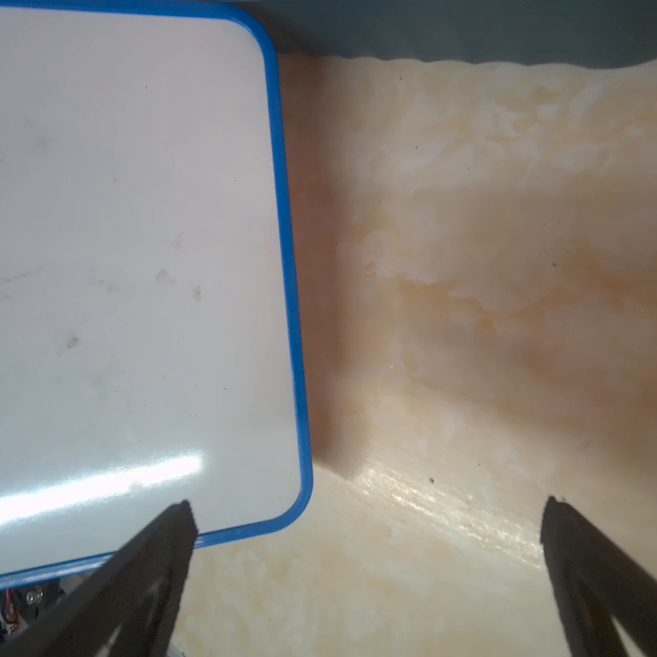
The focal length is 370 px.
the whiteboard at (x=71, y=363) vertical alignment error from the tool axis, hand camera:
Up 1.1 cm.
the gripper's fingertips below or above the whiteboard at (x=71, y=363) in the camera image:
Below.
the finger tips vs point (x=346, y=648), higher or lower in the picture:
Higher.
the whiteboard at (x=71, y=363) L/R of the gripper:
Left.
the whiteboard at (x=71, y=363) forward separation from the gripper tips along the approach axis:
5.7 cm.
